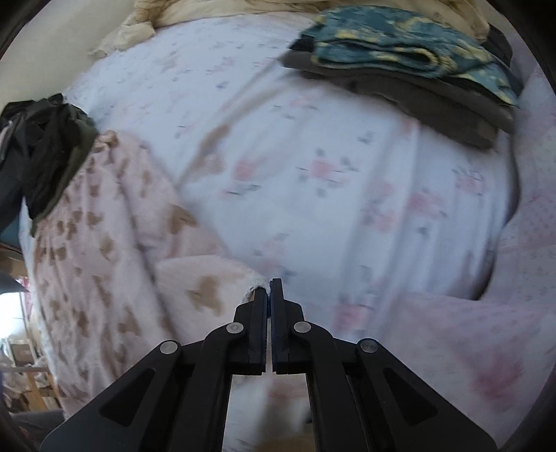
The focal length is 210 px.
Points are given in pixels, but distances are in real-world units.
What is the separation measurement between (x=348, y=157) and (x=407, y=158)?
0.210 feet

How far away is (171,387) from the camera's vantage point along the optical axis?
0.048 meters

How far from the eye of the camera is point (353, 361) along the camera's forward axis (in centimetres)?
6.1

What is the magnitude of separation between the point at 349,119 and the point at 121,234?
0.298 meters

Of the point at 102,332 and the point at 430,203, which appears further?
the point at 102,332

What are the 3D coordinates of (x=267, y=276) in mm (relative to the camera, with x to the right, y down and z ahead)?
(-2, 39, 181)

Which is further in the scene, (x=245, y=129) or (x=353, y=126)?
(x=245, y=129)

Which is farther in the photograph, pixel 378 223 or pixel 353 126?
pixel 353 126

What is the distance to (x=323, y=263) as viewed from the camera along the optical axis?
172mm

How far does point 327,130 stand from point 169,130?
0.214 metres

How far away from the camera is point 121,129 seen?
311mm

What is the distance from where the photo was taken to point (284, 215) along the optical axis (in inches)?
7.47

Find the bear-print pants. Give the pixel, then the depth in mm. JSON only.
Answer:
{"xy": [104, 243], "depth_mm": 226}

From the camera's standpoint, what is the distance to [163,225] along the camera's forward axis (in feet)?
0.696

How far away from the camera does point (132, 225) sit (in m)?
0.225

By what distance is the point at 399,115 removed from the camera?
0.183 metres

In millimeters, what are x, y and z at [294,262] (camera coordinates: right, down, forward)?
(21, 26, 178)

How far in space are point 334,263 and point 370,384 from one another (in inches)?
5.01
